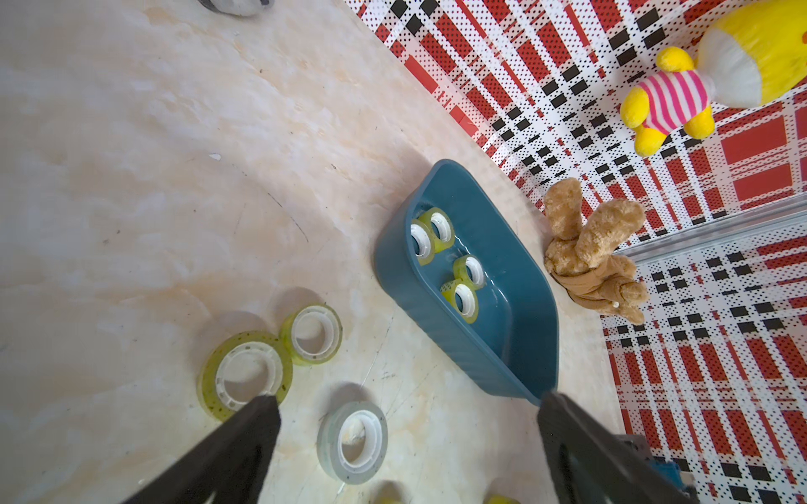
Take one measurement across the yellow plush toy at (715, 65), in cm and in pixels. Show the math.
Real size ≈ 9.4 cm
Edge pixels: (701, 39), (738, 107)
Apparent size = sqrt((738 - 701)^2 + (107 - 39)^2) = 77 px
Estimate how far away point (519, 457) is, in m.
0.330
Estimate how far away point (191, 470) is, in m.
0.062
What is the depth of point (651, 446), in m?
0.594
